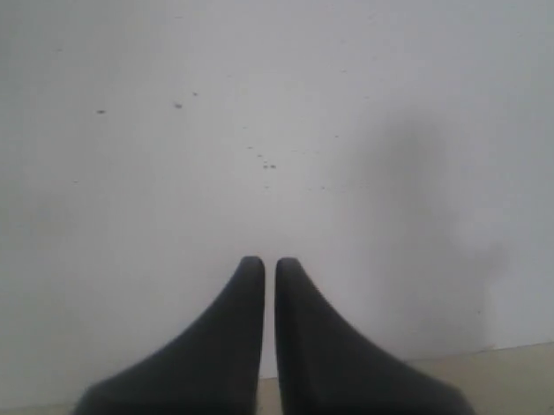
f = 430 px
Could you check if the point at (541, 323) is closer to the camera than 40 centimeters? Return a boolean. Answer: False
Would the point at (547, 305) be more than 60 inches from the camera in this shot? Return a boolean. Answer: False
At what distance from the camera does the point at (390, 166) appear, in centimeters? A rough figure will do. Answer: 57 centimeters
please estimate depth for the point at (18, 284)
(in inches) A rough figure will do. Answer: 23 inches
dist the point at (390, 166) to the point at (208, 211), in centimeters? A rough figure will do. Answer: 25 centimeters
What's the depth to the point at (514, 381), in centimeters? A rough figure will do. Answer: 60 centimeters
